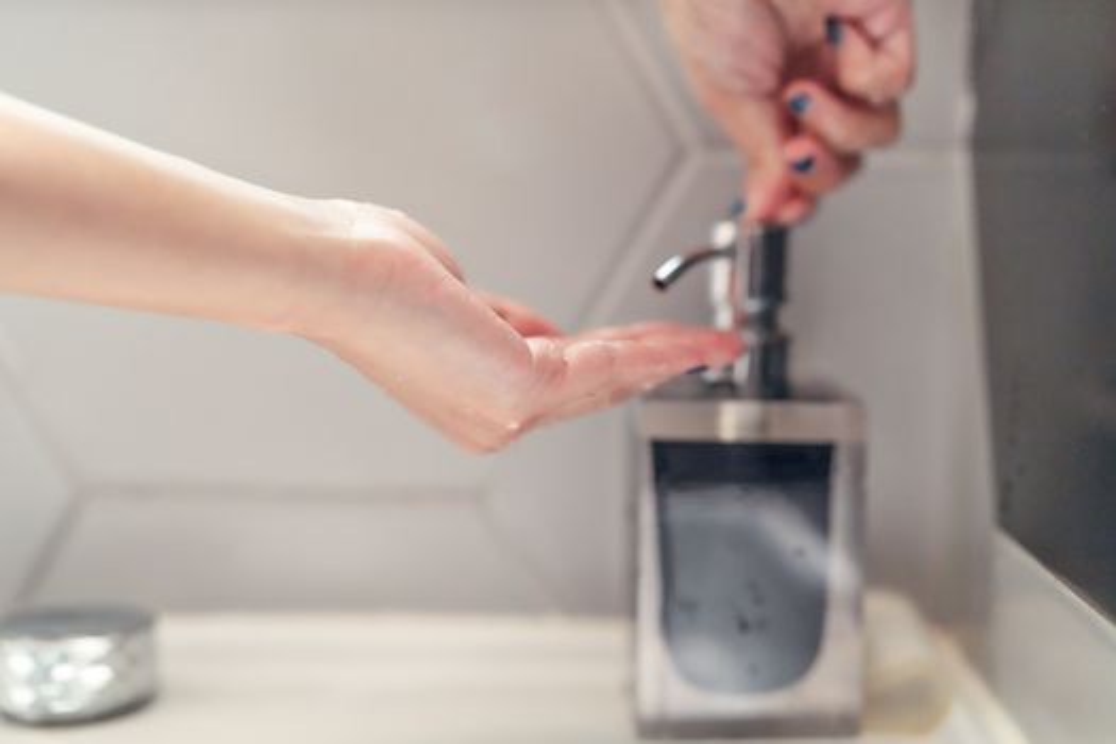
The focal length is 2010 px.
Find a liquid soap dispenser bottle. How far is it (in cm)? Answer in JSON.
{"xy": [747, 526], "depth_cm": 68.4}
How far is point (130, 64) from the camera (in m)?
0.745
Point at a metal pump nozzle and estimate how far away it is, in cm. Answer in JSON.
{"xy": [745, 300], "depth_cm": 70.3}
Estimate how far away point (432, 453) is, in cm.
77.0
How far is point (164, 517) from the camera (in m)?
0.771
